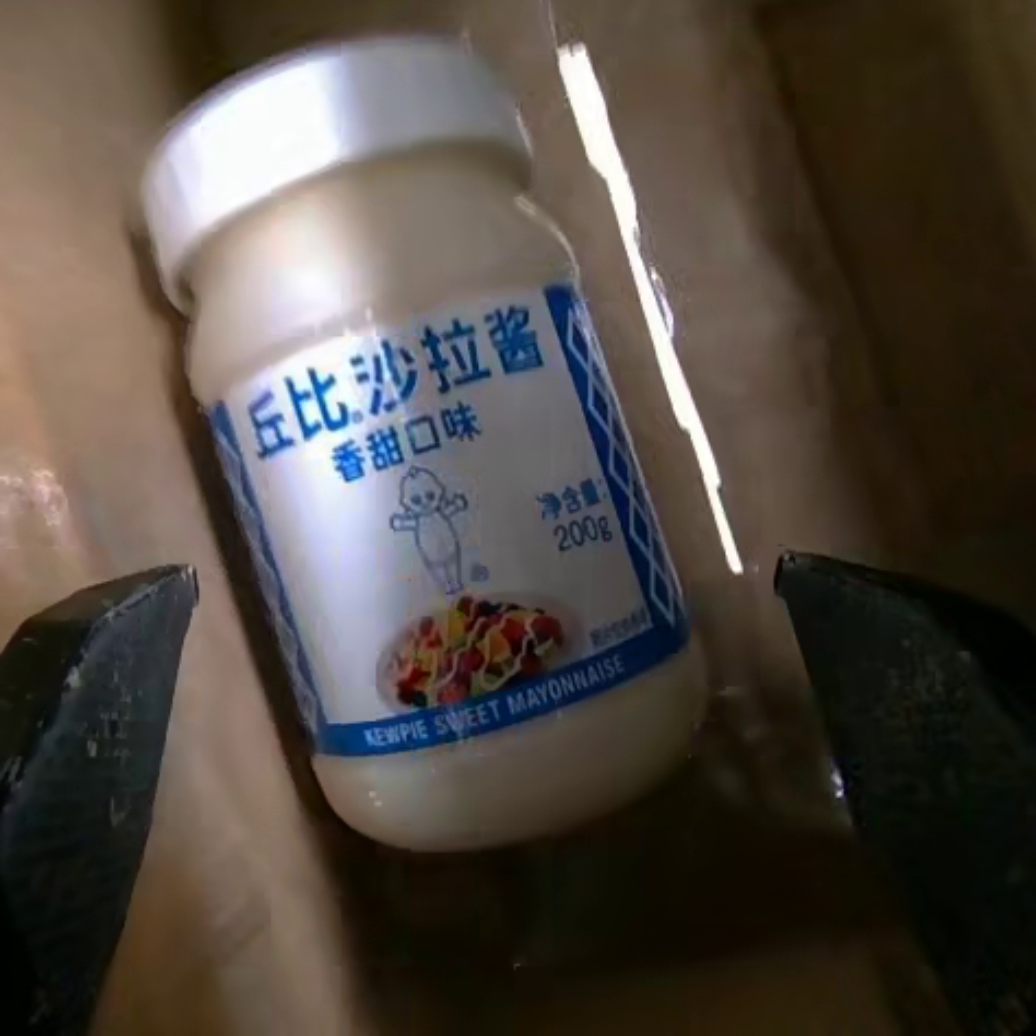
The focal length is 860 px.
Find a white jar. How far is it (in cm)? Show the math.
Location: (398, 370)
Edges: (297, 56), (546, 832)
Apparent span = sqrt((546 - 297)**2 + (832 - 56)**2) = 815 px
True span ~ 9.8 cm
Depth = focal length * true span / apparent span = 860 * 9.8 / 815 = 10.3 cm
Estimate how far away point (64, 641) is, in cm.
7.3
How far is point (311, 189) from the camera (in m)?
0.104
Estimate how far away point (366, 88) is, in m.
0.103
